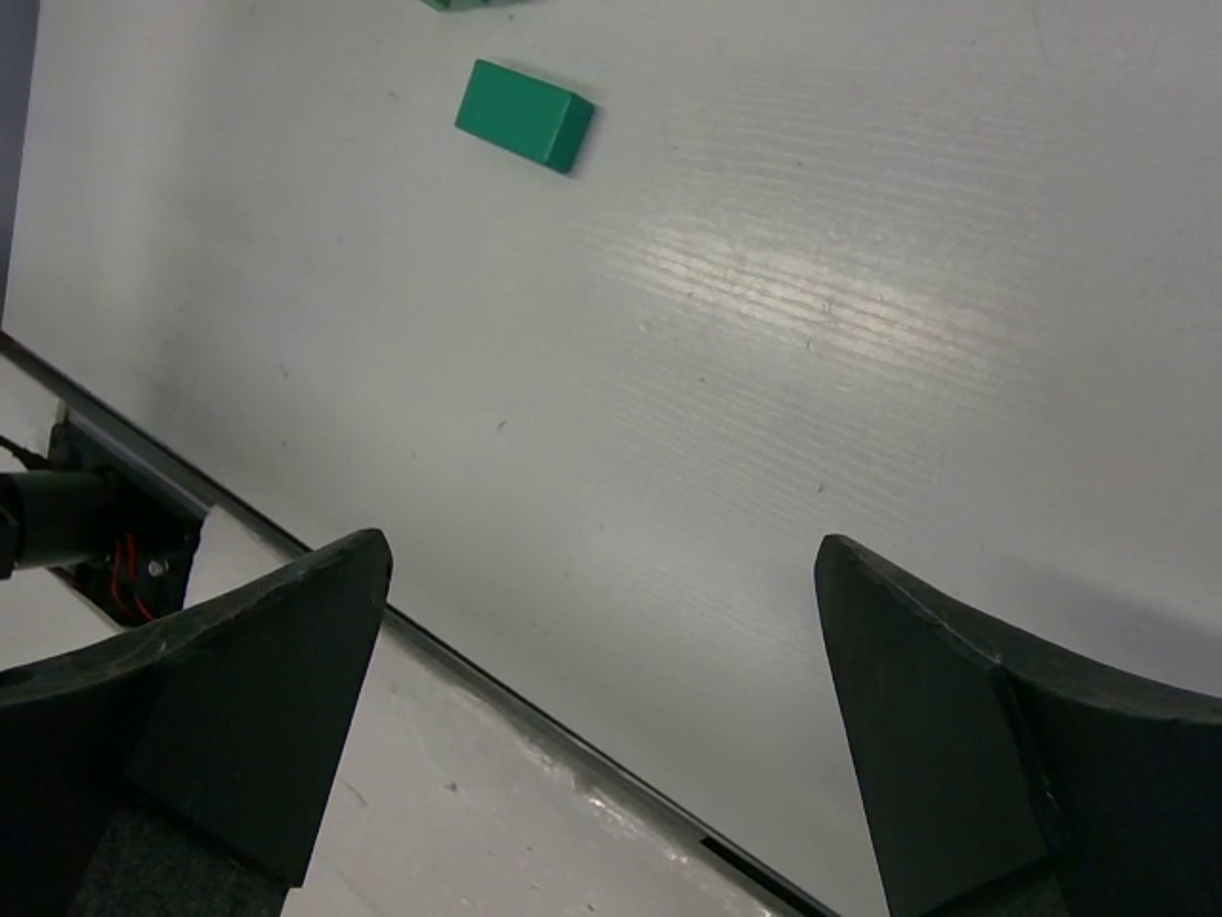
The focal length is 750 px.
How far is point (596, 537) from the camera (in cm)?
30.7
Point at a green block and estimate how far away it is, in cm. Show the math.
Pixel: (520, 113)
Endpoints: (510, 150), (538, 81)
Apparent size = √((538 − 510)² + (150 − 81)²) = 74 px
Real size ≈ 2.9 cm
Distance from the camera = focal length × real size ÷ apparent size = 750 × 2.9 ÷ 74 = 29.4 cm
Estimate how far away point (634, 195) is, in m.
0.29
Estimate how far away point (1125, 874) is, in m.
0.06
